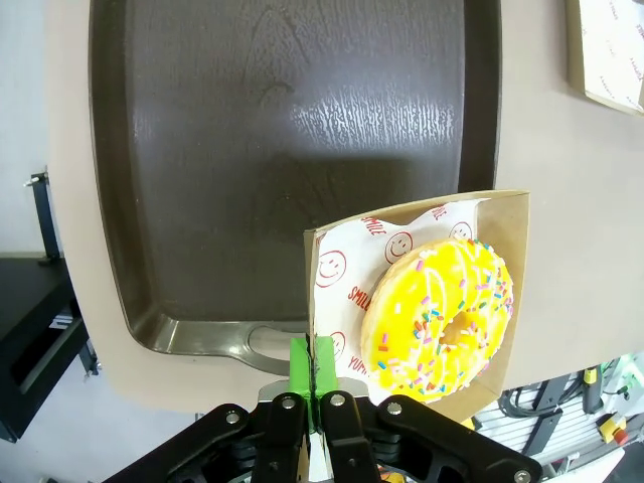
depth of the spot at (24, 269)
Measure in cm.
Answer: about 97.2 cm
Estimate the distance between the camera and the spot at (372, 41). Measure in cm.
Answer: about 22.5 cm
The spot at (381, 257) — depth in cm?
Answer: about 17.3 cm
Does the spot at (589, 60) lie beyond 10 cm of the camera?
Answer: yes
